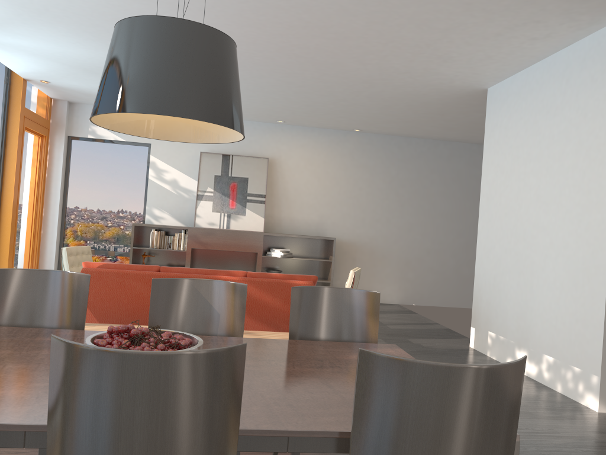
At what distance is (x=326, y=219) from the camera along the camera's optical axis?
9670 millimetres

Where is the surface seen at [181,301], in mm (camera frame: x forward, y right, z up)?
(2710, -628, -407)

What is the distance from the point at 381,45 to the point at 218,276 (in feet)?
9.10

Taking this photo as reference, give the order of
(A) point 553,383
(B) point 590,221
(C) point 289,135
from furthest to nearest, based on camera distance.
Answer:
1. (C) point 289,135
2. (A) point 553,383
3. (B) point 590,221

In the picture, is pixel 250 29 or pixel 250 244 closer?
pixel 250 29

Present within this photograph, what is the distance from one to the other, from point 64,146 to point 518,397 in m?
9.05

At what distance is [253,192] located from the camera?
9.24 meters

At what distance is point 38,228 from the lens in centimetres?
871

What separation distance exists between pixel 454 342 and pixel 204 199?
189 inches

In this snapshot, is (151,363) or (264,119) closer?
(151,363)

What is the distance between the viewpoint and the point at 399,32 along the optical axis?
4.86m

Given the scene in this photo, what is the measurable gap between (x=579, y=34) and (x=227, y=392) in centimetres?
469

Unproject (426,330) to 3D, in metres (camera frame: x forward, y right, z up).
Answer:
(7.28, 1.71, -1.49)

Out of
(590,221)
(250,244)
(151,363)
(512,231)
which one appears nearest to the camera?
(151,363)

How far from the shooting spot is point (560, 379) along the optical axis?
15.2 ft

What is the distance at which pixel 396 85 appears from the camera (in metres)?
6.54

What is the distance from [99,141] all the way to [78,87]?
142cm

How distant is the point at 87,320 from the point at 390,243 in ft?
20.9

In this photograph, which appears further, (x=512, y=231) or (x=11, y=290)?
(x=512, y=231)

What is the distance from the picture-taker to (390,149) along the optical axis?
984 centimetres

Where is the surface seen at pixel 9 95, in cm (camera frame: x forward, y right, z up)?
(756, -423, 183)

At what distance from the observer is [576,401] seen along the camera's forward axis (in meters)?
4.39

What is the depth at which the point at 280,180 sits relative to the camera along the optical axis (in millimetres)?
9554
